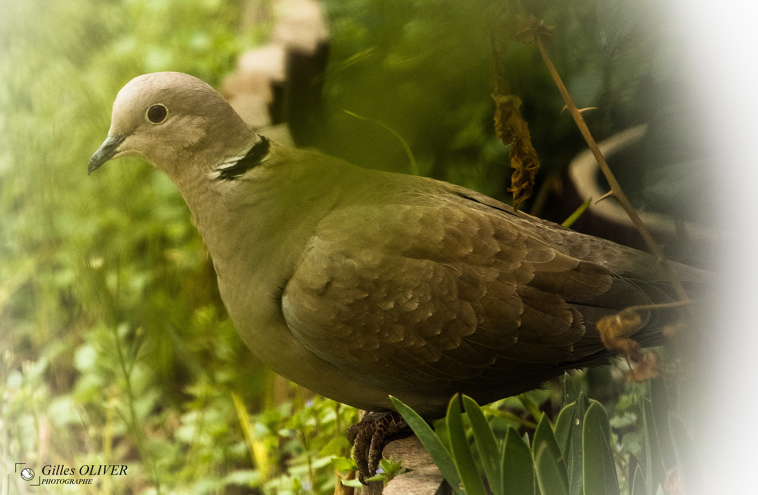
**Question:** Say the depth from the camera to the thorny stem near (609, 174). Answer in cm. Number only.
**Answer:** 30.1

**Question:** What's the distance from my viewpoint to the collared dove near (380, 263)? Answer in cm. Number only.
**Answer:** 36.0

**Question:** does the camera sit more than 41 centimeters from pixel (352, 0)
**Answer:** No

